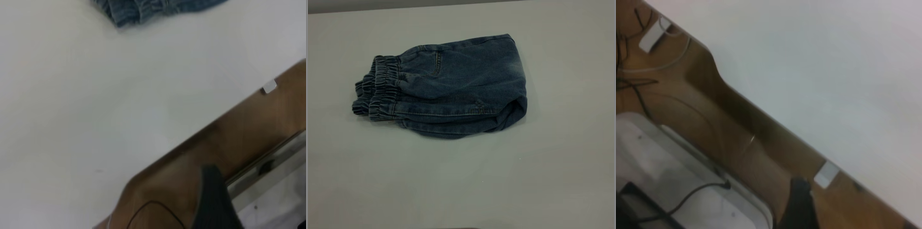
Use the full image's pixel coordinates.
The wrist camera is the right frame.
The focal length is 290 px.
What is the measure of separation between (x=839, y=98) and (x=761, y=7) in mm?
168

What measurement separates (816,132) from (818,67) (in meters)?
0.090

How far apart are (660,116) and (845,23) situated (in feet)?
3.685

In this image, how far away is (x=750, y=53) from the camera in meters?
0.404

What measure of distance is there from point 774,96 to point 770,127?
88.8cm

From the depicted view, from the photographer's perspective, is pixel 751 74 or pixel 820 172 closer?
pixel 751 74

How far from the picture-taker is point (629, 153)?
693 millimetres

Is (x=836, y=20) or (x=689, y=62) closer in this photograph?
(x=836, y=20)

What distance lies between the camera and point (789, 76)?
393 millimetres

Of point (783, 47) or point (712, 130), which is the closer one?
point (783, 47)

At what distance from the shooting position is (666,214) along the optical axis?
644 mm

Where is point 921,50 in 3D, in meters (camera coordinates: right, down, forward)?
(0.203, -0.088, 0.384)

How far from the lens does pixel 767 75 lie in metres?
0.396

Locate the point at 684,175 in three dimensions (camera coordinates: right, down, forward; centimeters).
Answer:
(-19.1, 13.5, 67.6)

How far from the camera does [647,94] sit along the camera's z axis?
1.371 m

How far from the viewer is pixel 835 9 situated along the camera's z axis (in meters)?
0.404

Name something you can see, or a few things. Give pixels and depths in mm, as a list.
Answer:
- small white box [651, 35]: 1411 mm

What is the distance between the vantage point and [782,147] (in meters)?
1.254
